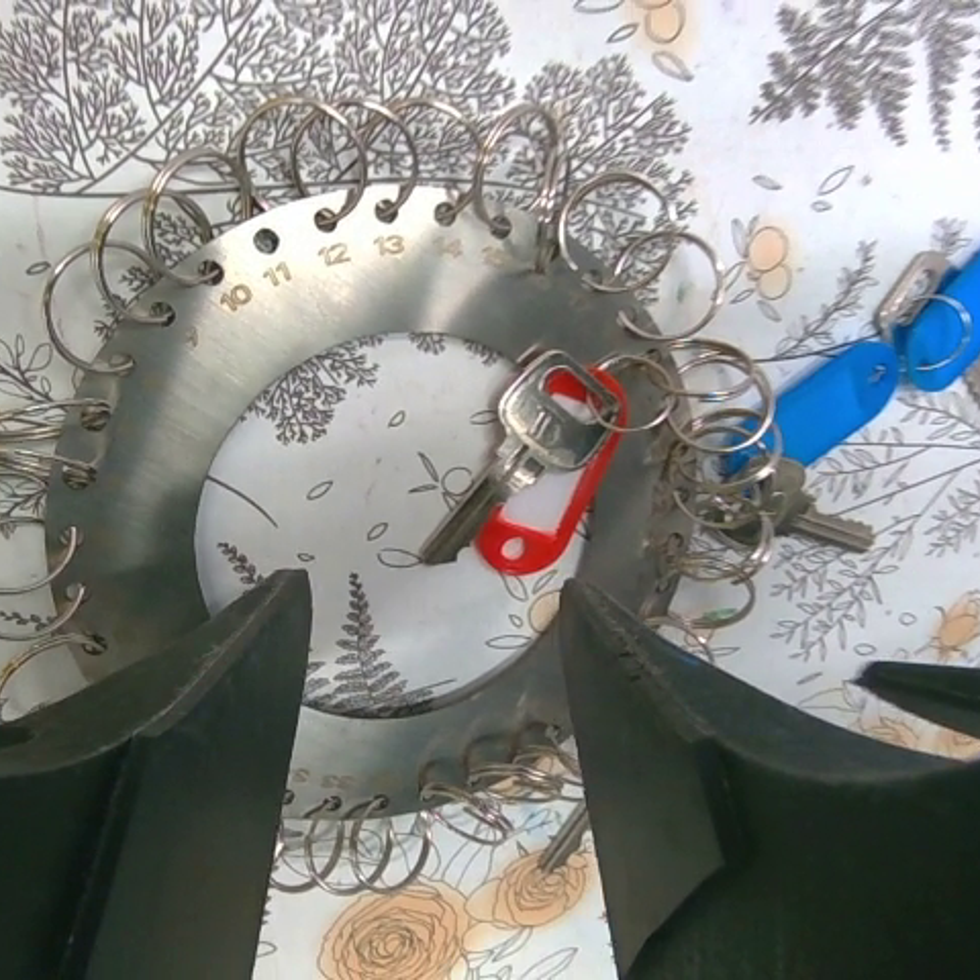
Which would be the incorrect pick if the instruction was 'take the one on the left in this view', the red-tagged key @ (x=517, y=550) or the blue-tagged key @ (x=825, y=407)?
the blue-tagged key
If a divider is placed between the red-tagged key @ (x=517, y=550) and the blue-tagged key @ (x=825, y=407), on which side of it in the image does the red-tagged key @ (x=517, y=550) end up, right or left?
left
